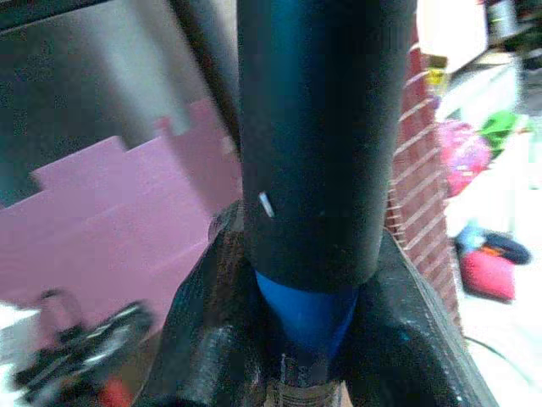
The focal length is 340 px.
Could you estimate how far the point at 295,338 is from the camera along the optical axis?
62 millimetres

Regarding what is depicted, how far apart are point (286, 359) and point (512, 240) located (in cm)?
132.3

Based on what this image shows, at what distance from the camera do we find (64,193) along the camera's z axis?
0.653 m

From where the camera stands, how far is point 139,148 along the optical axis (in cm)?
71.3

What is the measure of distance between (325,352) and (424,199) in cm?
69.1

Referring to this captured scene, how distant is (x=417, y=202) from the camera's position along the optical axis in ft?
2.207

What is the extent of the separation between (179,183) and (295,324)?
73.8 cm

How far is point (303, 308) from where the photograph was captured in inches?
2.29

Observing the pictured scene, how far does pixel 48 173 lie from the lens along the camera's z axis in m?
0.641

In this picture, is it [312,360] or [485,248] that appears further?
[485,248]

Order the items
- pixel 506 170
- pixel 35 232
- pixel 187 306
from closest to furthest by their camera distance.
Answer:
pixel 187 306 → pixel 35 232 → pixel 506 170

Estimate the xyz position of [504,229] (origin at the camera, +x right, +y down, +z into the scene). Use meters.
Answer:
(0.799, 0.099, 1.162)

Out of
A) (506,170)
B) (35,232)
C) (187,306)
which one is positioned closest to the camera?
(187,306)

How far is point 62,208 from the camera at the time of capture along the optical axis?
2.148ft

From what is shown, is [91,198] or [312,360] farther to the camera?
[91,198]

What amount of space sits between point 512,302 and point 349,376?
3.913 feet

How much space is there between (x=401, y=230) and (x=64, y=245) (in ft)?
2.141

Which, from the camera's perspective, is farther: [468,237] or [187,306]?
[468,237]

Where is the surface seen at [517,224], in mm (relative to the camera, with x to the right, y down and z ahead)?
(805, 78, 1110)

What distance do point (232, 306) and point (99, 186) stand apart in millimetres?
709

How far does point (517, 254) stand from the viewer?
42.81 inches

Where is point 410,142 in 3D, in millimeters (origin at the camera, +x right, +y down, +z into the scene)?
(255, -104, 622)

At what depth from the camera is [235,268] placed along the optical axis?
0.061 metres
